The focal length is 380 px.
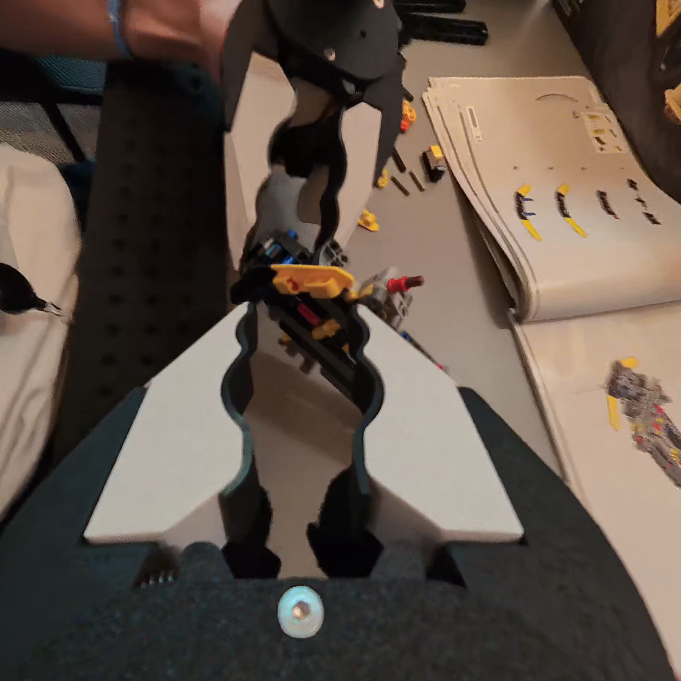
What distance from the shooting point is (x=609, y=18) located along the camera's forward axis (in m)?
0.433

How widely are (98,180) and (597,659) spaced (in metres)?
0.344

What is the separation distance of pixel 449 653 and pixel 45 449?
0.311 m

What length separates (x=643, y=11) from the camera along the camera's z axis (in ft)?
1.335

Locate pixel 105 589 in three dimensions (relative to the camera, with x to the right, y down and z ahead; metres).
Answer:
(-0.034, 0.036, 0.052)

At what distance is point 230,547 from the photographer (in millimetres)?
237

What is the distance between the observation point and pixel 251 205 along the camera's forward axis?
185 millimetres

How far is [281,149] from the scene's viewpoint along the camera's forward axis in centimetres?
24.0

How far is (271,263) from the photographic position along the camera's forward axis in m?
0.183

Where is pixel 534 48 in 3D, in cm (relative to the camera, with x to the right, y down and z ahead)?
(21.1, -32.4, 45.7)

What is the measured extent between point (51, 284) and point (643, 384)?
478mm

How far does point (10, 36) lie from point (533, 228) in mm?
439

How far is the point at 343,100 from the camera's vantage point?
0.690 ft

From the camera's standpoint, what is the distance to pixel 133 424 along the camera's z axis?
0.079 m

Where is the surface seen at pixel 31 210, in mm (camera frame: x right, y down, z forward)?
(-242, -100, 278)

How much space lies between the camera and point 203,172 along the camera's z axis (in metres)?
0.292

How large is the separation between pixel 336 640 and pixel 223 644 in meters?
0.014
